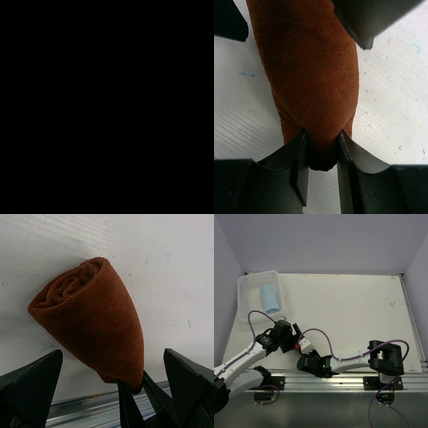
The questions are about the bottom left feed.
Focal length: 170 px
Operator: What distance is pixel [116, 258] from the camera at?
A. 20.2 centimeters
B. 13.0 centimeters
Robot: A
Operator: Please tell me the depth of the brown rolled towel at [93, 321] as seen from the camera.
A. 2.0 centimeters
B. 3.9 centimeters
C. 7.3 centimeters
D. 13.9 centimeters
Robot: D
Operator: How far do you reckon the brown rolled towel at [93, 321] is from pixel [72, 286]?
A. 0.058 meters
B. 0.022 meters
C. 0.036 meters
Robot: C
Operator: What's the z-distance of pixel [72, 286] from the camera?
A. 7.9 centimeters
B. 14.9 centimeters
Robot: B
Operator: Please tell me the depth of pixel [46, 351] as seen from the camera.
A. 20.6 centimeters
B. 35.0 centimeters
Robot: A
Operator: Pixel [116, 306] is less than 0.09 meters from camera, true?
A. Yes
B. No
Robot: B
